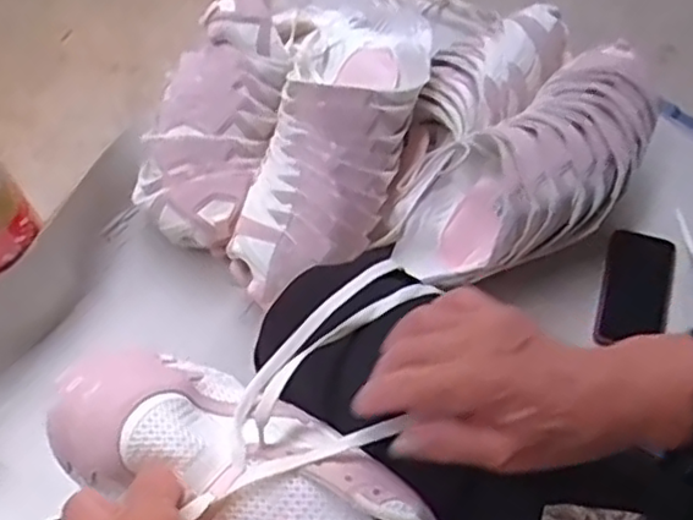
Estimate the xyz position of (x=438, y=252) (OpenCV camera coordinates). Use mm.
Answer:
(114, -9, 929)

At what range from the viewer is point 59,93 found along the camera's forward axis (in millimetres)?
1176

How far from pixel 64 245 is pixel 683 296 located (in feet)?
2.559

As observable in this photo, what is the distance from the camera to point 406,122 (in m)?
0.946

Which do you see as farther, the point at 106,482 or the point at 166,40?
the point at 166,40

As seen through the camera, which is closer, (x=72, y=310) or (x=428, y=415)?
(x=428, y=415)

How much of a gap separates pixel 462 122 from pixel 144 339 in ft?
1.648

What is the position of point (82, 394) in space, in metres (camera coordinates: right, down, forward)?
(-0.144, 0.073, 0.410)

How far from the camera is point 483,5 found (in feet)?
4.382

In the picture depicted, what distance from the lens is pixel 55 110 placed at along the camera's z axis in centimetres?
116.5

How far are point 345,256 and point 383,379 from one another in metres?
0.515

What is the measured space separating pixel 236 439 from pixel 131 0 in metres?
1.052

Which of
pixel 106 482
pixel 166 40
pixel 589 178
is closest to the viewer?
pixel 106 482

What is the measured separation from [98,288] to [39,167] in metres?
0.251

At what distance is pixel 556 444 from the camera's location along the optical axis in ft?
1.104

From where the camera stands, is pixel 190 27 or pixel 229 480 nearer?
pixel 229 480

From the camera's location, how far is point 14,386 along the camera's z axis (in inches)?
34.67

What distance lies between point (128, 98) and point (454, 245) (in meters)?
0.592

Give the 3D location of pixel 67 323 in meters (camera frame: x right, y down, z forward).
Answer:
(-0.359, 0.082, 0.971)

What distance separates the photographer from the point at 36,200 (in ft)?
3.488

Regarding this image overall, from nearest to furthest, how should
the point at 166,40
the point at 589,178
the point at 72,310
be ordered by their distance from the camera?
the point at 589,178, the point at 72,310, the point at 166,40

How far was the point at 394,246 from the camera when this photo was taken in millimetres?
952

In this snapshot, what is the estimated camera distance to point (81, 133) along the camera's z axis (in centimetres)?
115.1
